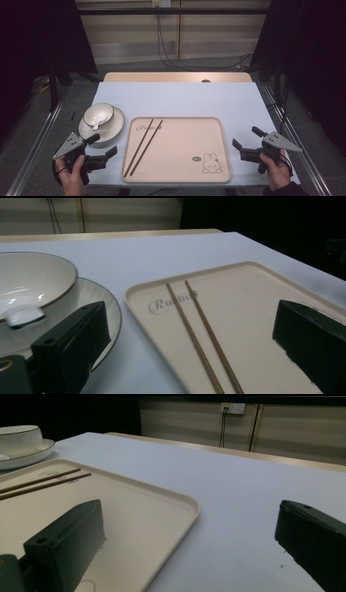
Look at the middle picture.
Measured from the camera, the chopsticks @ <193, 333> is 237 millimeters away.
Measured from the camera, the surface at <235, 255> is 513 millimeters away.
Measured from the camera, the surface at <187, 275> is 350 millimeters away.
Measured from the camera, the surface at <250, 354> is 229 millimeters away.
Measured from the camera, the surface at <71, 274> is 184 millimeters away.
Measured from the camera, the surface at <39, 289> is 199 millimeters away.
